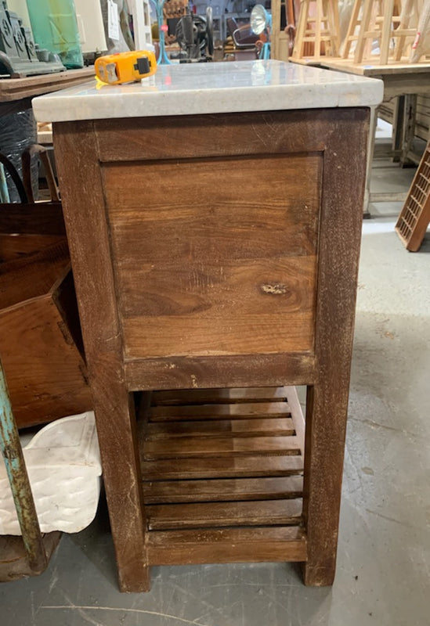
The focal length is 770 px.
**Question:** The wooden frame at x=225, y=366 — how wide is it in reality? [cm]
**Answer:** 42.8 cm

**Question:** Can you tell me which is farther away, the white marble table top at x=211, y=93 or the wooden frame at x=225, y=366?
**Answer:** The wooden frame is farther.

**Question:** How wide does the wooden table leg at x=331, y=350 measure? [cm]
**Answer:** Maybe 5.6 cm.

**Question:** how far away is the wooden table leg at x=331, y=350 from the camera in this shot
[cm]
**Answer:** It's roughly 125.4 cm from the lens.

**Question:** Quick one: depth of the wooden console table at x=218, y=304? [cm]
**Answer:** The wooden console table at x=218, y=304 sits about 122.7 cm away.

